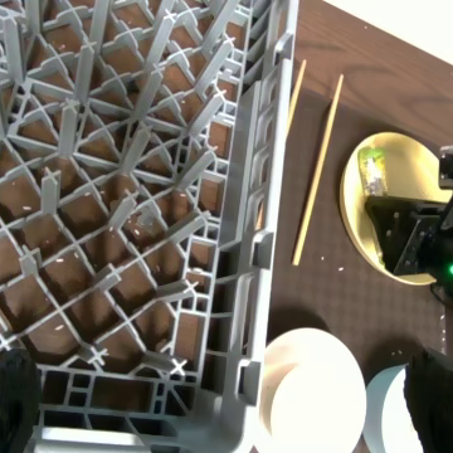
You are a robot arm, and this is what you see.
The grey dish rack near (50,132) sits 31.4 cm from the gripper's fingertips.
